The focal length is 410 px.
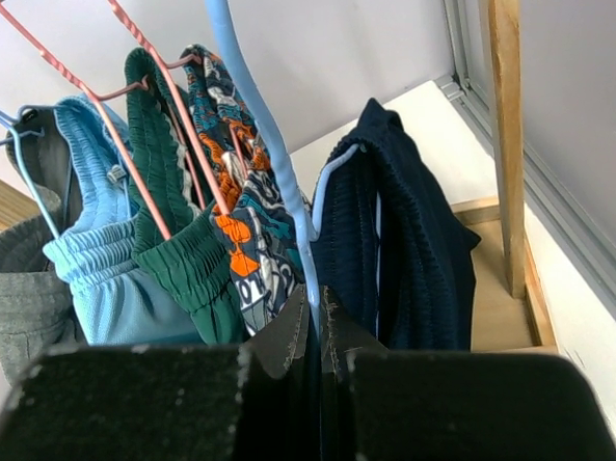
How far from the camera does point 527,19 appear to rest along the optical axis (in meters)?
0.512

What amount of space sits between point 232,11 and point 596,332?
2.265 ft

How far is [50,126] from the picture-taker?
0.444 metres

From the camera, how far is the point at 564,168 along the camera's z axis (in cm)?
57.8

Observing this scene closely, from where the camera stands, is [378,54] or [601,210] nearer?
[601,210]

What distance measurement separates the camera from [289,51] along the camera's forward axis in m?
0.697

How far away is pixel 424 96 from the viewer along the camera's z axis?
80.1 centimetres

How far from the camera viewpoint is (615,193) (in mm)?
485

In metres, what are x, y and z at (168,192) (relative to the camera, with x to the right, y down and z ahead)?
(-0.115, -0.031, 0.333)

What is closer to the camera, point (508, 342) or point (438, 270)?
point (438, 270)

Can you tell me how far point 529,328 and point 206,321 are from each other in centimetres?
45.9

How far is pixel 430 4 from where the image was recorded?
68.8cm

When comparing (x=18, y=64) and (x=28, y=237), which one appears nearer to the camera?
(x=28, y=237)

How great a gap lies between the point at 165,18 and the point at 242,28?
0.381 ft

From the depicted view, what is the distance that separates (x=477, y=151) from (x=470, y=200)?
14.5 cm

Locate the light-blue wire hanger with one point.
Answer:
(252, 106)

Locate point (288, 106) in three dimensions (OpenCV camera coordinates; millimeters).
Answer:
(-39, -242, 789)

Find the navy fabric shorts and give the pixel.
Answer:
[396, 251]

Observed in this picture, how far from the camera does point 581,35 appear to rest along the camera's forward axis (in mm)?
428
